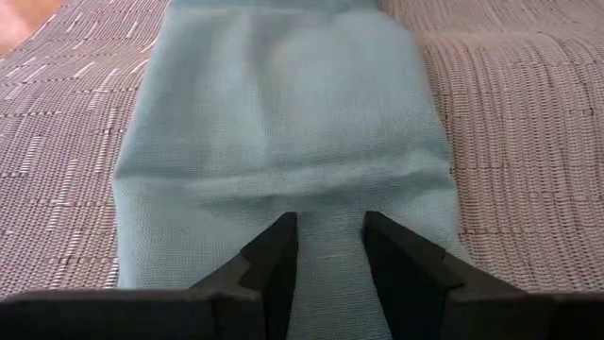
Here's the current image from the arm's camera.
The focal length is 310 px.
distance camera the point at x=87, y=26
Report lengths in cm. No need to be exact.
19 cm

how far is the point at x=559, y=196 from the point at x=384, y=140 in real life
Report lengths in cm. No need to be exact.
7 cm

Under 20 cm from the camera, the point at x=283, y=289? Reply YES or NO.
YES

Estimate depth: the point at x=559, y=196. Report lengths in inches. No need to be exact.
5 in

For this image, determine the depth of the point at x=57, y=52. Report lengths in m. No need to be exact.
0.18 m

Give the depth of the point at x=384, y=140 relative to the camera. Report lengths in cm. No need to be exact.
12 cm

